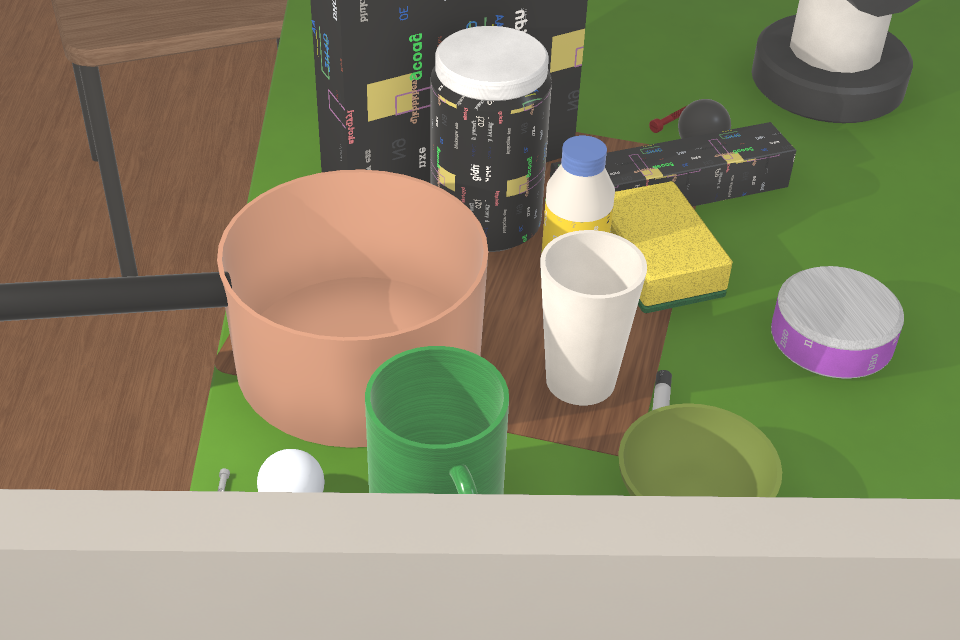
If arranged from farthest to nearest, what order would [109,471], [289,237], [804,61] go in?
[109,471] > [804,61] > [289,237]

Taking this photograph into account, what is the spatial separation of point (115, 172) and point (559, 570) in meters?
1.92

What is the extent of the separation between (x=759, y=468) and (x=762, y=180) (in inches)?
12.15

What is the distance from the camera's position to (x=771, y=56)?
1138mm

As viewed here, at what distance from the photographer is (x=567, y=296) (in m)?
0.80

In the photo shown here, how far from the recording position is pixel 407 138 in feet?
3.23

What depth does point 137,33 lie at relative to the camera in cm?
201.9

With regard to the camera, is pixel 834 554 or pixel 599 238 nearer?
pixel 834 554

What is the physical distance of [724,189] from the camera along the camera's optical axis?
3.382 ft

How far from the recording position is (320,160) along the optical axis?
106.6 centimetres

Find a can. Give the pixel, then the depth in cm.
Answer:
(837, 322), 88.5 cm

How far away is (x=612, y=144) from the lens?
1092 millimetres

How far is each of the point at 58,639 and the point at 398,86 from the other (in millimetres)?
642

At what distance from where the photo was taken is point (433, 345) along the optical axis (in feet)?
2.62

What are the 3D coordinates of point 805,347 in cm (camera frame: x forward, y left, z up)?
(88.5, -21.8, -1.8)

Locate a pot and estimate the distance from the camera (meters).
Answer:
(317,284), 0.945 meters

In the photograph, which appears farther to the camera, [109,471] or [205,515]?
[109,471]

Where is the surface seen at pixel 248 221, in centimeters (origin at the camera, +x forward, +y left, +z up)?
(86.6, 15.2, 6.5)

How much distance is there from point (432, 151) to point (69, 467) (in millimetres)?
1224
